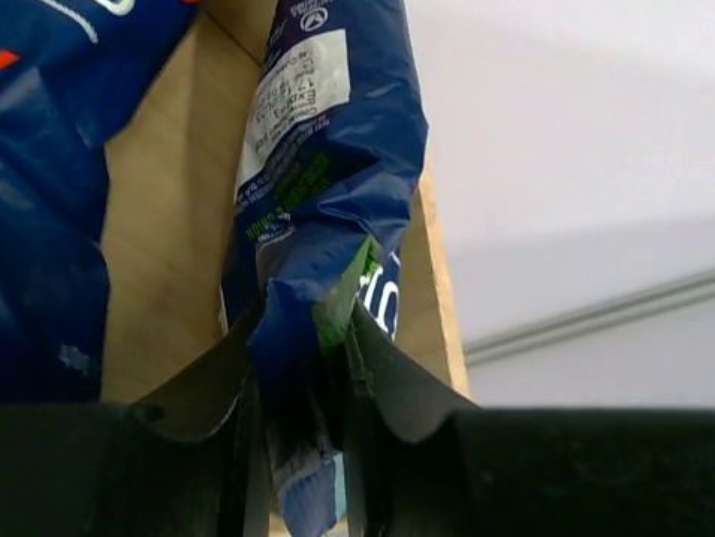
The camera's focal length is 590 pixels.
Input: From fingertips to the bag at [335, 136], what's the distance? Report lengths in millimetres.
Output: 45 millimetres
